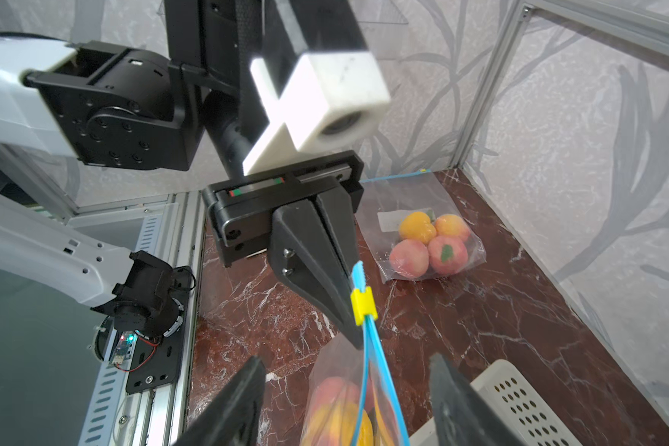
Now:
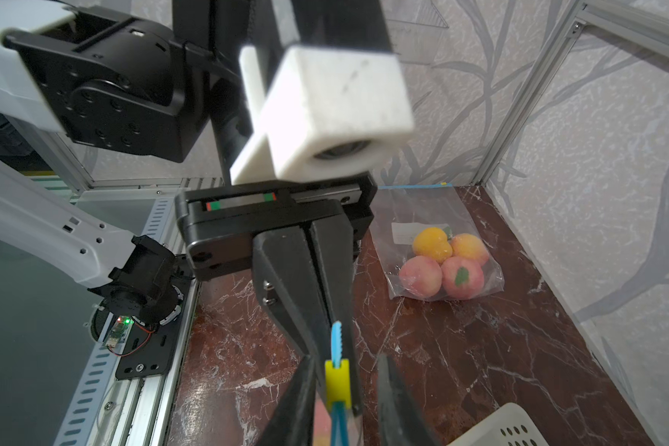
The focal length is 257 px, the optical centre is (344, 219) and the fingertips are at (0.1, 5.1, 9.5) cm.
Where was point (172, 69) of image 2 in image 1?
[172, 88]
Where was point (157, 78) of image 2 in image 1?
[159, 99]
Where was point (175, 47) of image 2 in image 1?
[173, 69]
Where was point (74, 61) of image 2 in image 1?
[89, 93]
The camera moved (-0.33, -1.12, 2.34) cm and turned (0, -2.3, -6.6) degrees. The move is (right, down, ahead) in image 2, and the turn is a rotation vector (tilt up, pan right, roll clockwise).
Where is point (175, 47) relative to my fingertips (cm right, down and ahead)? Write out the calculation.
In image 1: (173, 69)
Lens distortion: small, but non-square pixels can throw off triangulation
Estimated depth ≈ 13.8 cm
Right of the camera ≈ -9.1 cm
Down from the camera ≈ -8.7 cm
Offset = (right, down, depth) − fingertips = (-9.1, -8.7, 13.8) − (0.1, 5.1, 9.5) = (-9.2, -13.8, 4.3) cm
Between the fingers? no
